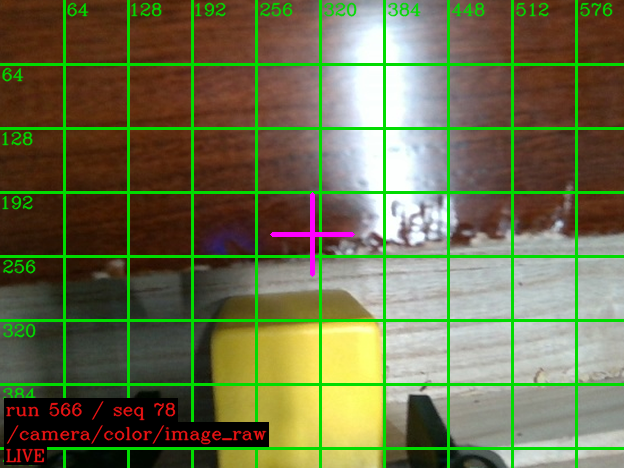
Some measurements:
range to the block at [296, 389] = 127mm
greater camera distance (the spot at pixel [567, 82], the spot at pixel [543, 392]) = the spot at pixel [543, 392]
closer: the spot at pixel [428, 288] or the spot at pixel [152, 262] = the spot at pixel [152, 262]
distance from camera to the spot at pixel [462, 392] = 187mm
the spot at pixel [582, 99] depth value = 95mm
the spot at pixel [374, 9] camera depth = 89mm
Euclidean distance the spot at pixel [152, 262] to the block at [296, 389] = 64mm
